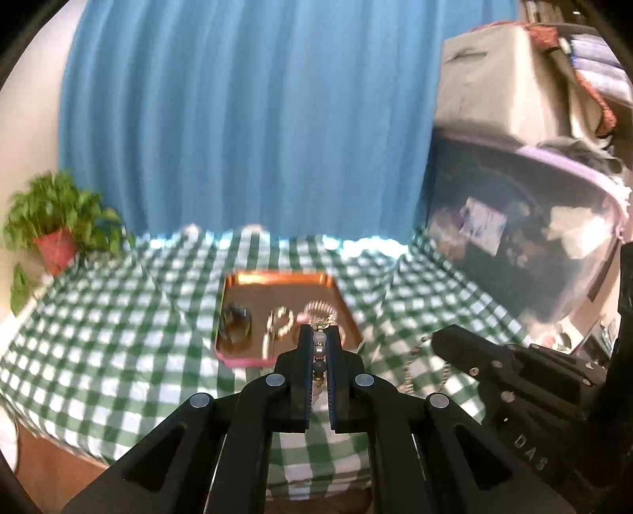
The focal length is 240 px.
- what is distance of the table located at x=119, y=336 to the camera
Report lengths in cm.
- approx. 33.0 cm
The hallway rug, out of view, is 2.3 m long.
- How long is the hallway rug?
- The hallway rug is 2.3 m long.
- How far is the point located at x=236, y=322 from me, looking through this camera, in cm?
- approx. 40.6 cm
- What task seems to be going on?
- The gripper seems to be moving beaded jewellery to or from the tray.
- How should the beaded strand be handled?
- Grip it gently and lift it slowly so the strand doesn't snap or snag.
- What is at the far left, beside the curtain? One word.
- Plant
